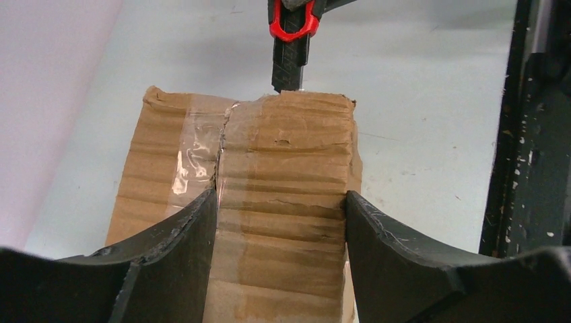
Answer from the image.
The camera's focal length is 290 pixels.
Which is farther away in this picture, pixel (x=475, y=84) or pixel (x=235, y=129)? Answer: pixel (x=475, y=84)
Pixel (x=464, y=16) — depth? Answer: 0.344 metres
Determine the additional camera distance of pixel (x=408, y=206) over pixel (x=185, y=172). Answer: 0.160 metres
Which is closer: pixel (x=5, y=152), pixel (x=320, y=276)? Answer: pixel (x=320, y=276)
